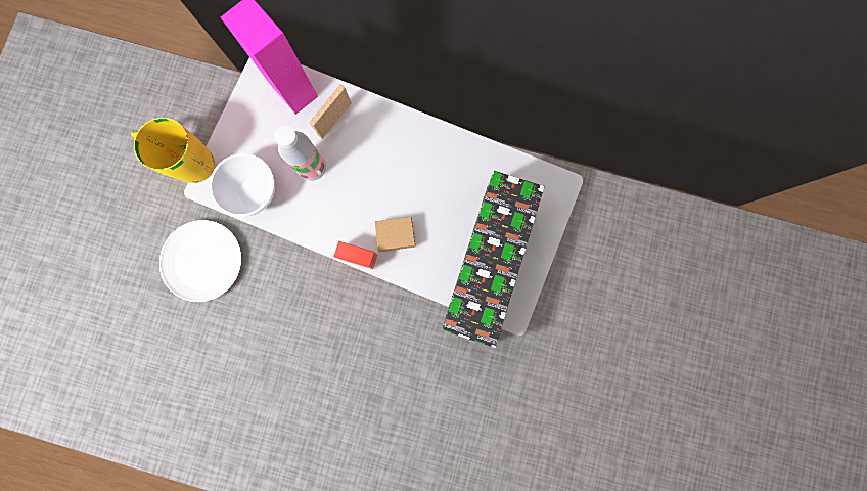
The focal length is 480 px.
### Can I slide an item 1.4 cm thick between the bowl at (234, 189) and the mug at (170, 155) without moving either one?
Yes.

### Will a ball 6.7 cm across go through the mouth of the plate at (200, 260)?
Yes.

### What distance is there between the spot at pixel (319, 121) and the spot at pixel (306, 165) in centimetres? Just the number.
8.8

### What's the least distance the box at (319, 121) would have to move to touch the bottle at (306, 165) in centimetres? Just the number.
2.8

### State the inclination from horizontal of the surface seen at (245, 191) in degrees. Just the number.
0

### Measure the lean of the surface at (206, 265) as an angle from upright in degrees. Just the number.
90

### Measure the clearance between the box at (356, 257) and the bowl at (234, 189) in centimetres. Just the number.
13.1

